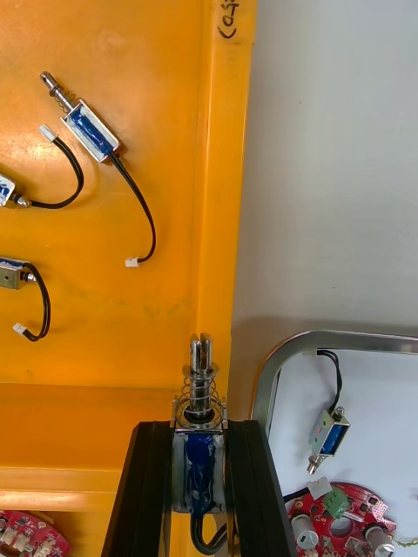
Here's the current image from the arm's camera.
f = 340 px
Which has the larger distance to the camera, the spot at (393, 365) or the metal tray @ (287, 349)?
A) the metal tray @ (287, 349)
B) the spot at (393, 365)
B
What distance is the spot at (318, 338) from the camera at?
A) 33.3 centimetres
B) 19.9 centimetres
B
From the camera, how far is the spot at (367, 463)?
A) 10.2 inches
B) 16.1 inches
A
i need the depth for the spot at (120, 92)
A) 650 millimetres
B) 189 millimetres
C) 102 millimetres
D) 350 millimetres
B
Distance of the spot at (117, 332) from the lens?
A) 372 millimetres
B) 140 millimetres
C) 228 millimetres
C
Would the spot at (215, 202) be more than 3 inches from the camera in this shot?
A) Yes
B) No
A
